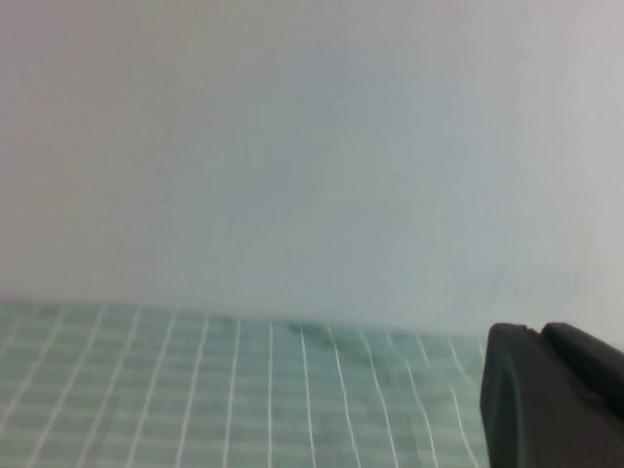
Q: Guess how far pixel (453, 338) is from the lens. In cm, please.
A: Around 80.3 centimeters
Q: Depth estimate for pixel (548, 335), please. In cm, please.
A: Around 10.7 centimeters
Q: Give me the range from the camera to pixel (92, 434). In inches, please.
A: Around 22.6 inches
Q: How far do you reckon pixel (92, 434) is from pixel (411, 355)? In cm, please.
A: Around 39.0 centimeters
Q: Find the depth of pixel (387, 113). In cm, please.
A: Around 66.5 centimeters
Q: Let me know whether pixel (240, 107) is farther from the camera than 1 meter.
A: No
